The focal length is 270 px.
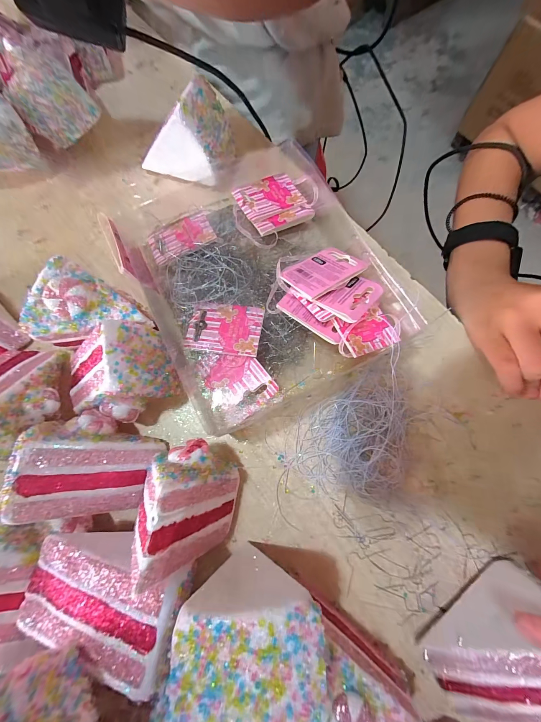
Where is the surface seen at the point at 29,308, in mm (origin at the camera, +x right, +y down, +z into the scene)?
(-172, -37, 190)

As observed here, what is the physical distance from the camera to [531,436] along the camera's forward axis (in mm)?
213

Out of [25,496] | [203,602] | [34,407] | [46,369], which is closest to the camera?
[203,602]

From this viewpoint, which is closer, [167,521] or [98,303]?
[167,521]

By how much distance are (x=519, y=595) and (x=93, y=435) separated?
286mm

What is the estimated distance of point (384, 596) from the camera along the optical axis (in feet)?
0.621

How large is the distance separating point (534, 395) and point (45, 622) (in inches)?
14.05

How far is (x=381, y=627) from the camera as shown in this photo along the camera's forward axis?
18.5cm

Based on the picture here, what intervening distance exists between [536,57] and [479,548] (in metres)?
1.327

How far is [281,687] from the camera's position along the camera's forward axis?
0.109 meters

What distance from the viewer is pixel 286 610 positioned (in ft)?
0.391

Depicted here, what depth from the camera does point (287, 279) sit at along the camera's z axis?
8.58 inches

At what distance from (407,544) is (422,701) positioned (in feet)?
0.289

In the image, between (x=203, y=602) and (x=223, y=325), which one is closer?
(x=203, y=602)

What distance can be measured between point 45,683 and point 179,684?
2.39 inches

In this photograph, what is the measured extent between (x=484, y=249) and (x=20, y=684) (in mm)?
426

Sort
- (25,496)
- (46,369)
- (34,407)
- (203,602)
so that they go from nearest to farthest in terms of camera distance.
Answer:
(203,602)
(25,496)
(34,407)
(46,369)

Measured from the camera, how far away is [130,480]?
0.631 feet

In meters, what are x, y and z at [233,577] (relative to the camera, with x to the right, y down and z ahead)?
(-0.021, 0.120, 0.148)

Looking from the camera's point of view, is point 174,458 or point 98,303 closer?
point 174,458

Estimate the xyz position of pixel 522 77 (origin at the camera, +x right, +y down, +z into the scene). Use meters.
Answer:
(0.771, -0.868, 0.814)

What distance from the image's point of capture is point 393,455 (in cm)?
20.9

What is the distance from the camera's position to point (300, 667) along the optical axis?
0.370 ft
